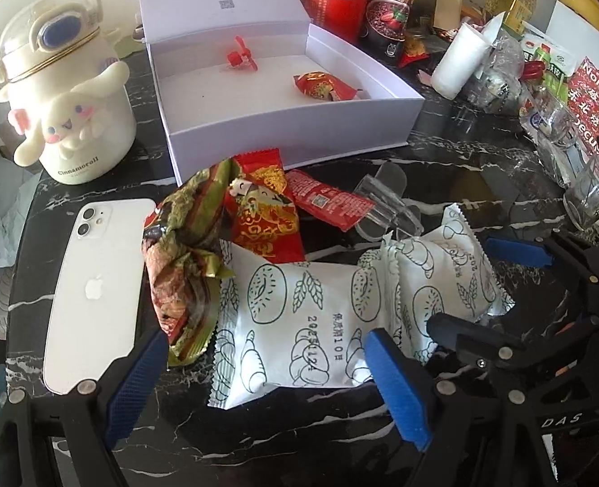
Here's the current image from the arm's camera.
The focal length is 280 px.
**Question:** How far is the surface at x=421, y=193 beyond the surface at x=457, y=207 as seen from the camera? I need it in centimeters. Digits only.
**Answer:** 4.9

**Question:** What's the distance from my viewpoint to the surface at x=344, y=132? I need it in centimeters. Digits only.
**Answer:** 21.3

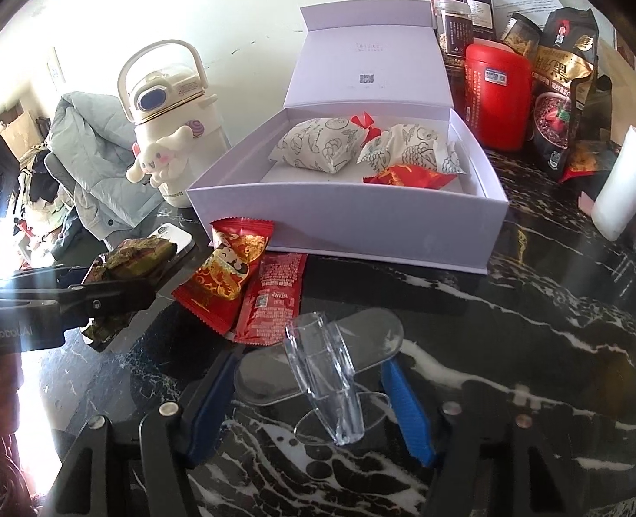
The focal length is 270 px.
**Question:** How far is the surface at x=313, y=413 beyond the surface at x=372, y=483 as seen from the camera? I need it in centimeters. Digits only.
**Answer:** 3.1

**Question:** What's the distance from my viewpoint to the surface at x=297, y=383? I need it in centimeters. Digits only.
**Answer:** 10.4

